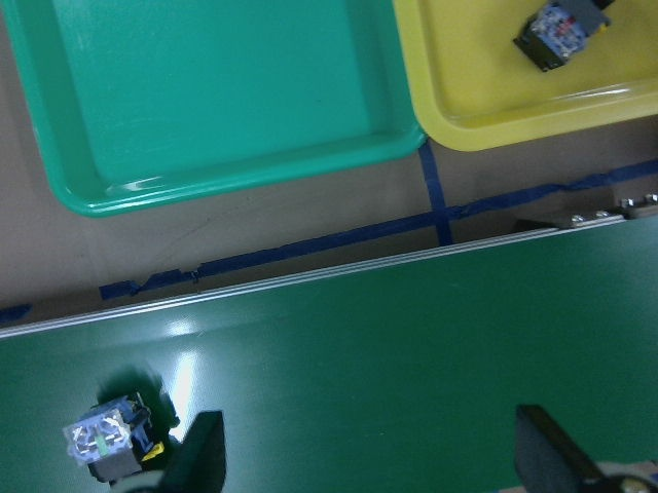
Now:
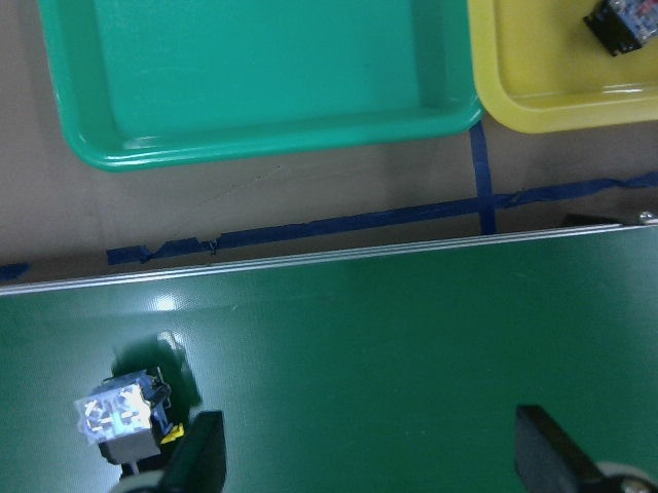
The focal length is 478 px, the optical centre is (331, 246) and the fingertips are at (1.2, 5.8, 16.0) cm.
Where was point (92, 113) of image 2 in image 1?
[75, 166]
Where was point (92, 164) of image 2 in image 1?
[78, 212]
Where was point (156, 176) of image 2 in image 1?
[138, 217]
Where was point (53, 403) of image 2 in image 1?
[46, 431]
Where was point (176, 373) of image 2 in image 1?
[154, 397]
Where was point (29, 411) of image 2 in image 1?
[24, 440]
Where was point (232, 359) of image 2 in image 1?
[205, 380]
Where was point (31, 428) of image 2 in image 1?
[26, 455]
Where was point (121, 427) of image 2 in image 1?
[106, 449]
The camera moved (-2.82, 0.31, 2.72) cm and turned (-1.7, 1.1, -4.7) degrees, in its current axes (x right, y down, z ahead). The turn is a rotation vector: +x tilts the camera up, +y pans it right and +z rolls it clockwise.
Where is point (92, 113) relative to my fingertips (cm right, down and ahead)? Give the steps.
Same point in image 1: (75, 166)
Lens distortion: small
Without the rotation = (75, 166) rotated by (1.7, -1.1, 4.7) degrees = (70, 129)
Disparity in x = 70 - 92 = -22 px
Pixels from centre = 70 - 331 = -261 px
Depth = (focal length * move right - pixels from centre * move ahead) / disparity = (478 * (-2.82) - (-261) * 2.72) / (-22) = (-1347.96 - (-709.92)) / (-22) = -638.04 / (-22) = 29.0 cm
Right of the camera = (x - centre x) * depth / focal length = (92 - 331) * 29.0 / 478 = -14.5 cm
Down from the camera = (y - centre y) * depth / focal length = (113 - 246) * 29.0 / 478 = -8.1 cm
From the fingertips = (right, down, depth) - fingertips = (-14.5, -8.1, 29.0) - (1.2, 5.8, 16.0) = (-15.7, -13.9, 13.0) cm
If I closed now, would that point be between the fingertips? no
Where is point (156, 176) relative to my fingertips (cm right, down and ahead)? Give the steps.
Same point in image 1: (138, 217)
Lens distortion: small
Without the rotation = (138, 217) rotated by (1.7, -1.1, 4.7) degrees = (130, 186)
Disparity in x = 130 - 156 = -26 px
Pixels from centre = 130 - 331 = -201 px
Depth = (focal length * move right - pixels from centre * move ahead) / disparity = (478 * (-2.82) - (-201) * 2.72) / (-26) = (-1347.96 - (-546.72)) / (-26) = -801.24 / (-26) = 30.8 cm
Right of the camera = (x - centre x) * depth / focal length = (156 - 331) * 30.8 / 478 = -11.3 cm
Down from the camera = (y - centre y) * depth / focal length = (176 - 246) * 30.8 / 478 = -4.5 cm
From the fingertips = (right, down, depth) - fingertips = (-11.3, -4.5, 30.8) - (1.2, 5.8, 16.0) = (-12.5, -10.3, 14.8) cm
If I closed now, would that point be between the fingertips? no
